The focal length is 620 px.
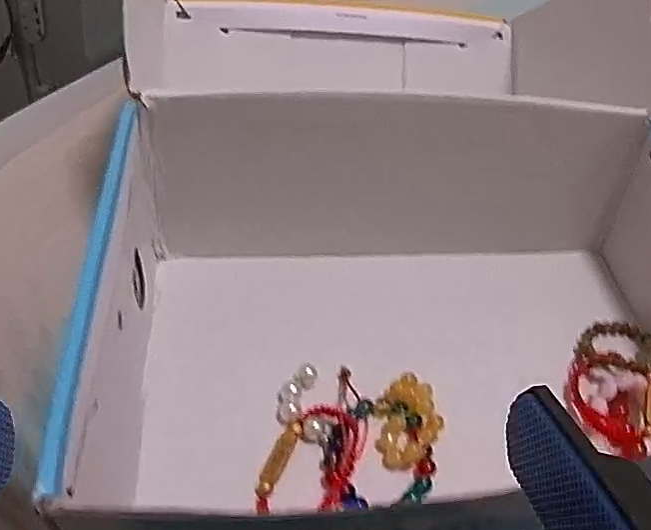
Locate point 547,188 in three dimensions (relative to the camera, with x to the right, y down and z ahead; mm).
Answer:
(150, -49, 392)

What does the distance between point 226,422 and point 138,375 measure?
5.2cm

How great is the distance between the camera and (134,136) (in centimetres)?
30.2

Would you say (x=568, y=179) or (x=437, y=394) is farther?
(x=568, y=179)

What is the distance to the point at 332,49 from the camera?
1.786 ft

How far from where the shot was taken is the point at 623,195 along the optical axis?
0.401m

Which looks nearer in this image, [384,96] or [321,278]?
[384,96]

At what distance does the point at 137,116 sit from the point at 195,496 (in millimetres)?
199

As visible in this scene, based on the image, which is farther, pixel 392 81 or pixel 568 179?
pixel 392 81

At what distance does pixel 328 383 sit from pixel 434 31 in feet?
1.245

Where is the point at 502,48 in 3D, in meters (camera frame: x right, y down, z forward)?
(0.182, -0.213, 0.572)

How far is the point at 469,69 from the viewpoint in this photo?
0.570 m

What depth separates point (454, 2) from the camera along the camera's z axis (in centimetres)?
88.5

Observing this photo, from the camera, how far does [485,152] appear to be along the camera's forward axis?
36.7 cm

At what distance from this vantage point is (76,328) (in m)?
0.200

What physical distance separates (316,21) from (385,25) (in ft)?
0.221

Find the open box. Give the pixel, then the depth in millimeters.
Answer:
(103,265), 230 millimeters

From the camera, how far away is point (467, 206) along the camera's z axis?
0.394 meters
